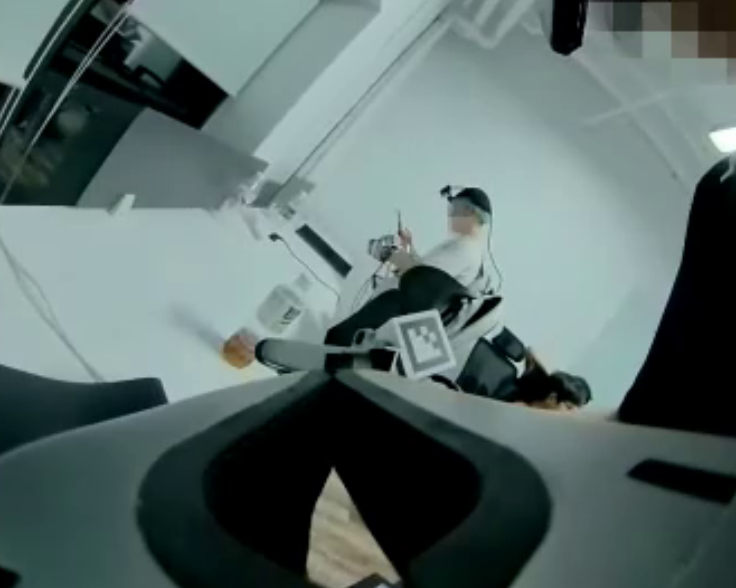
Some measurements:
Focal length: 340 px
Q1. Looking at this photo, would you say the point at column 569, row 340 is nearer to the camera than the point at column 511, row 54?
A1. no

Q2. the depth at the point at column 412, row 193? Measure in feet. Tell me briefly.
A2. Somewhere near 8.1 ft.

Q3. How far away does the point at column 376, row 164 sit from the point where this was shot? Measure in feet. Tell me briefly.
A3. 7.9 ft.

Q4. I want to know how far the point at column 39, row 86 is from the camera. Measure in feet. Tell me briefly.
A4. Estimated at 1.3 ft.

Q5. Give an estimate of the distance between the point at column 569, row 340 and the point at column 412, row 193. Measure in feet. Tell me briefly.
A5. About 6.2 ft apart.

